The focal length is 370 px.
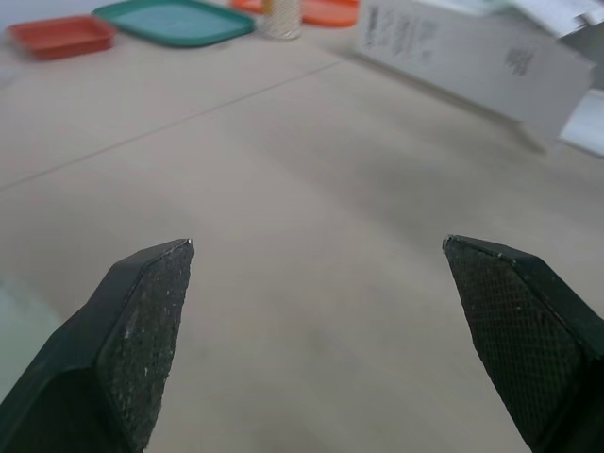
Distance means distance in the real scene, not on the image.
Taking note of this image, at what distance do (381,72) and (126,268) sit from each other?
504 millimetres

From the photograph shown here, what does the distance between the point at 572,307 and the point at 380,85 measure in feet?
1.475

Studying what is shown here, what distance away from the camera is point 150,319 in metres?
0.071

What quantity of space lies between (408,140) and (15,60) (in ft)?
1.536

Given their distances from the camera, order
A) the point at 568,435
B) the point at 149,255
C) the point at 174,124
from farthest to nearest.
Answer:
the point at 174,124 > the point at 149,255 > the point at 568,435

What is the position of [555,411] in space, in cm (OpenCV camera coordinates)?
(4.3, 3.1, 6.2)

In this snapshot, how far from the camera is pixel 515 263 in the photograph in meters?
0.074

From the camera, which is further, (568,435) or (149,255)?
(149,255)

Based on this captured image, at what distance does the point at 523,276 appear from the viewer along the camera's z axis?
0.070 metres

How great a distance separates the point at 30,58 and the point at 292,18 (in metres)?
0.337

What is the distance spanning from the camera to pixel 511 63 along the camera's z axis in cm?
36.3

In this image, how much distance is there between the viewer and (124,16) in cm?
57.3

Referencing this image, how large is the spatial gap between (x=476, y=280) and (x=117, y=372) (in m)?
0.076

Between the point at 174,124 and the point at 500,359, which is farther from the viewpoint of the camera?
the point at 174,124

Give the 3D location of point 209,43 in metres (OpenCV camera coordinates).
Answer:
(-0.133, -0.263, 0.532)

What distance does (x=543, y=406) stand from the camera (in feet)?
0.211

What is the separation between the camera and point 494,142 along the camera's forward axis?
37.4 cm

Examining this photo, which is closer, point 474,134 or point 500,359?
point 500,359

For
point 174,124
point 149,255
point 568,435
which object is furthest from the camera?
point 174,124

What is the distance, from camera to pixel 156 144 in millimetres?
320

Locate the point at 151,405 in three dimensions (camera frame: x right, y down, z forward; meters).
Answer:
(-0.028, 0.034, 0.070)

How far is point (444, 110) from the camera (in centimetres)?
42.9

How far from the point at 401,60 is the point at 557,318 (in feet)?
1.457
